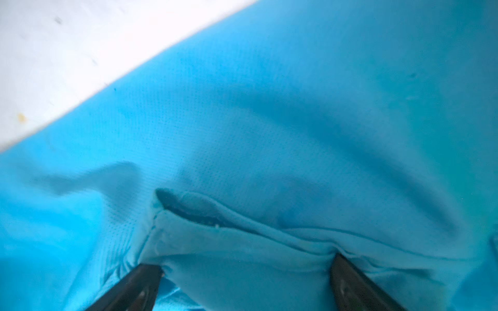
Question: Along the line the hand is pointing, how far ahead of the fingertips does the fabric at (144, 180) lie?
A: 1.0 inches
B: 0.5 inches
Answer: A: 1.0 inches

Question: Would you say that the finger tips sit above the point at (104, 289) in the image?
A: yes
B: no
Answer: A: yes

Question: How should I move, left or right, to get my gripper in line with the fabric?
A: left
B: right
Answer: A: left

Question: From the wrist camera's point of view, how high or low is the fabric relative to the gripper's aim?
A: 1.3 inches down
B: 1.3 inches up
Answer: B: 1.3 inches up

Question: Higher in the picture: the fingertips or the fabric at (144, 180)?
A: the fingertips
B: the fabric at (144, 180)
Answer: B: the fabric at (144, 180)

